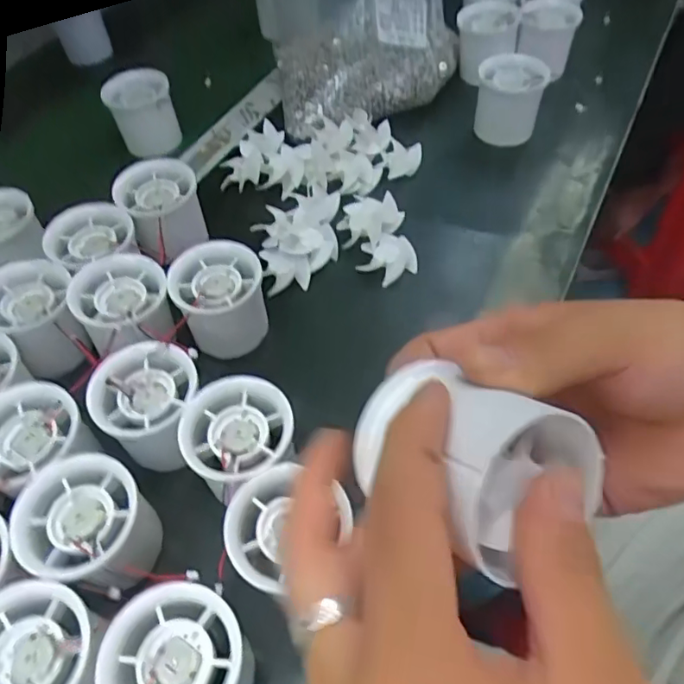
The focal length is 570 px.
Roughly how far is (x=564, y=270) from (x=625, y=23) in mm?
413

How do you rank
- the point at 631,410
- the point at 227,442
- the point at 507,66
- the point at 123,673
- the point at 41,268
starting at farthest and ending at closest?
1. the point at 507,66
2. the point at 41,268
3. the point at 227,442
4. the point at 123,673
5. the point at 631,410

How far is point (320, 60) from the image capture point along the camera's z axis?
49.9 cm

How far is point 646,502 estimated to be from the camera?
21.0 cm

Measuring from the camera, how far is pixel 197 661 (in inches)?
9.33

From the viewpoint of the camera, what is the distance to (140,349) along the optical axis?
1.028 ft

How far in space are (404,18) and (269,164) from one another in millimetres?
177

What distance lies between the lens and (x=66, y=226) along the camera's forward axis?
0.386 metres

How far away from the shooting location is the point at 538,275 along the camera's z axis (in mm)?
406

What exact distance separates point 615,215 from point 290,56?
974 millimetres

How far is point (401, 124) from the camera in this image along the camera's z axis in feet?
1.590

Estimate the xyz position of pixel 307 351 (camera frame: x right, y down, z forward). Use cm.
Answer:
(-2.6, 0.7, 41.8)

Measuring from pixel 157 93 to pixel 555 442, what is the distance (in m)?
0.445

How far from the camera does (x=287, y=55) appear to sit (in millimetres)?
511

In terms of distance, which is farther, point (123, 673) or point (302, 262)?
point (302, 262)

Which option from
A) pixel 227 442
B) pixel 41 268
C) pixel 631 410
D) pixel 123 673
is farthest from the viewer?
pixel 41 268

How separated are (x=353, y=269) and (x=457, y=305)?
3.07 inches

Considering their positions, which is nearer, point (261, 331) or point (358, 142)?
point (261, 331)

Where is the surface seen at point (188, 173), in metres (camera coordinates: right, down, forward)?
(-0.108, -0.118, 0.402)

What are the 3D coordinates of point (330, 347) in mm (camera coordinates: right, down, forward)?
(-8, 4, 415)

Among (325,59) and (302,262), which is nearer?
(302,262)

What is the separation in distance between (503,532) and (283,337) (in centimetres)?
27.1

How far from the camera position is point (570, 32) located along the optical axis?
0.523 metres
